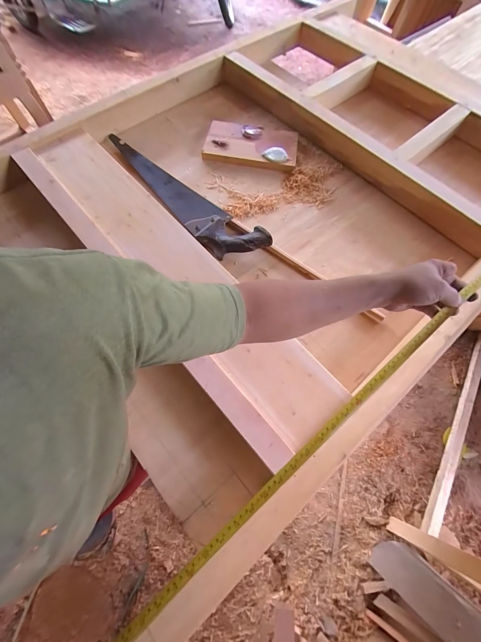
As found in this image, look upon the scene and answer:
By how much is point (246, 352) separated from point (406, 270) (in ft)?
1.006

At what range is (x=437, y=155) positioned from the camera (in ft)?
2.851

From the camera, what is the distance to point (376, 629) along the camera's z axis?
1042 mm

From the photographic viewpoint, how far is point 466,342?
1.494 metres

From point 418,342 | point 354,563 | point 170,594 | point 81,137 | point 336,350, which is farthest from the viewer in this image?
point 354,563

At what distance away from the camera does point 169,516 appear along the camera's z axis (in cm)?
120.4

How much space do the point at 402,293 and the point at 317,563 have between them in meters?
1.304

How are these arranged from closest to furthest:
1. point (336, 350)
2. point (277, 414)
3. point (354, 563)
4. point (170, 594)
point (170, 594) < point (277, 414) < point (336, 350) < point (354, 563)

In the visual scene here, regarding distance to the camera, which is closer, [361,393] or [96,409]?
[96,409]

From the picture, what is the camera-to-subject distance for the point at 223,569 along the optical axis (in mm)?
409

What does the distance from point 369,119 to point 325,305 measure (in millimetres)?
895

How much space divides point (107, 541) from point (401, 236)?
5.141 ft

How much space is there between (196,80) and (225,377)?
3.143 ft

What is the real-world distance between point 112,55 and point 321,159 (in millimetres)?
2170

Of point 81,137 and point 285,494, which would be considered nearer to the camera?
point 285,494

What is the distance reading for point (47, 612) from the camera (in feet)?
3.526

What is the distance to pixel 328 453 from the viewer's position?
0.462 meters

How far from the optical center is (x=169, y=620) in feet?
1.270

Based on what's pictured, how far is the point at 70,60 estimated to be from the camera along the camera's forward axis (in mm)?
1962

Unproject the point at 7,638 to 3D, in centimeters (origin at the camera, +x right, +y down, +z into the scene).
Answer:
(-86.3, 117.8, 104.1)

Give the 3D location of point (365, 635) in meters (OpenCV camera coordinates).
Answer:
(0.480, 1.204, 1.052)

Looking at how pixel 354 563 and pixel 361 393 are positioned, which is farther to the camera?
pixel 354 563

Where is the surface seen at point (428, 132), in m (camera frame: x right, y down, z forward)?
(0.522, -0.522, 0.756)
